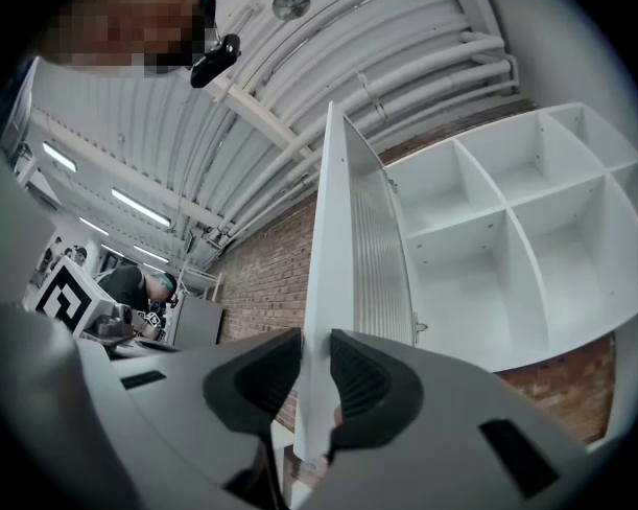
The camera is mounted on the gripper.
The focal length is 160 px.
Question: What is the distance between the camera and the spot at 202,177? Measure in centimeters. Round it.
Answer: 172 cm.

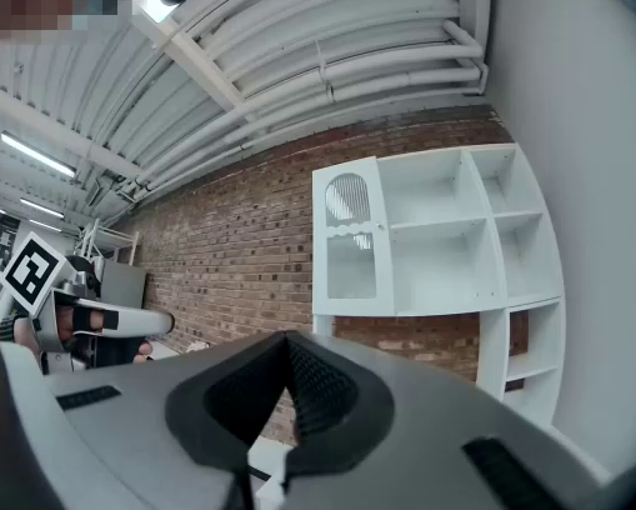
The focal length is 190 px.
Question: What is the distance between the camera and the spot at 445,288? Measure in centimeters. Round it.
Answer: 79 cm.

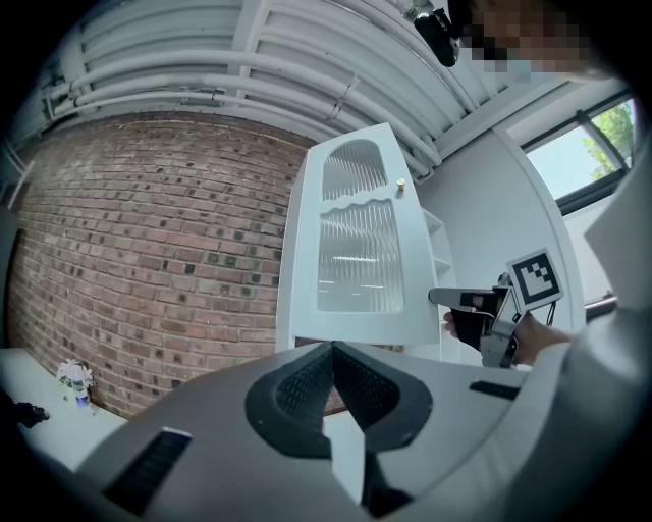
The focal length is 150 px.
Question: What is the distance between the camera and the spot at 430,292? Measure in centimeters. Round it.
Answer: 23 cm.

